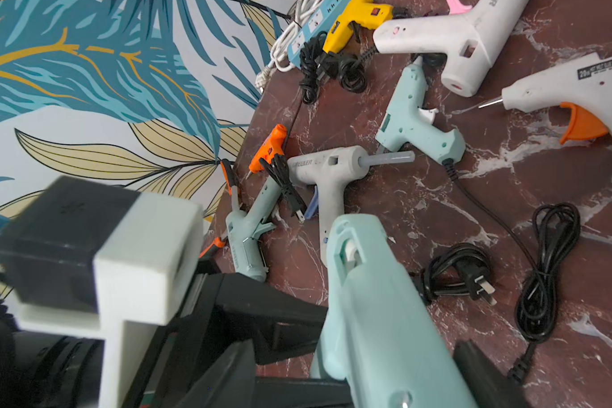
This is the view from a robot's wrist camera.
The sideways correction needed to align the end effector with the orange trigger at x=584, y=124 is 182 mm to the right.
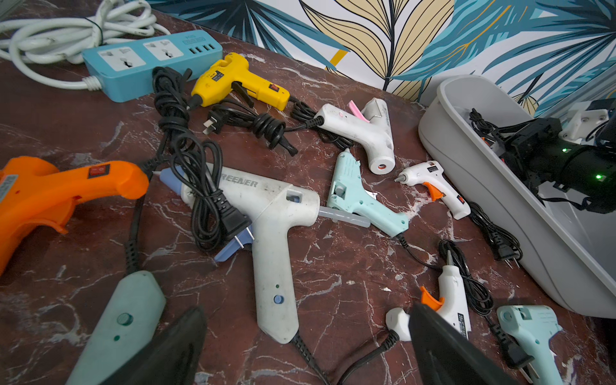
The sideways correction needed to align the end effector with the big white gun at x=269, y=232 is 37 mm to the left.
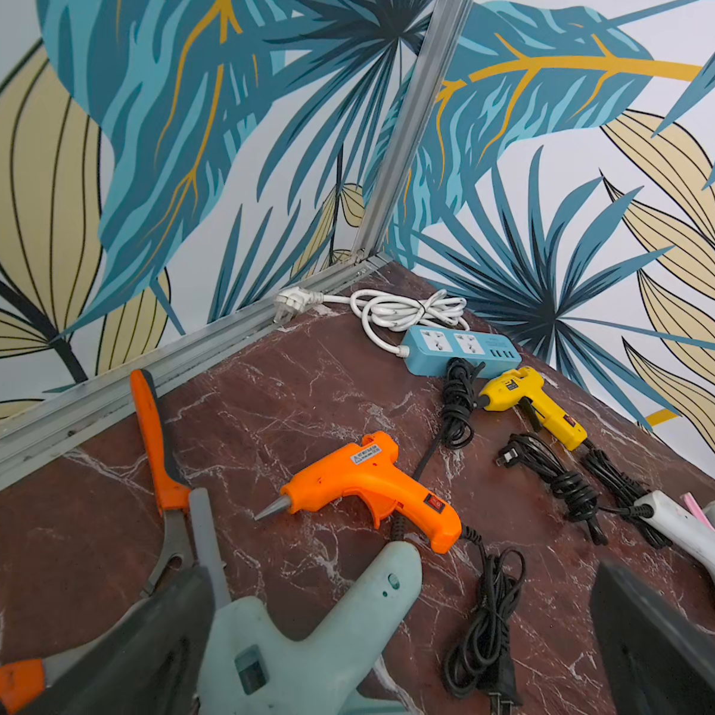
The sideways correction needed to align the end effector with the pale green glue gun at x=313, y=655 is 46 mm to the left.
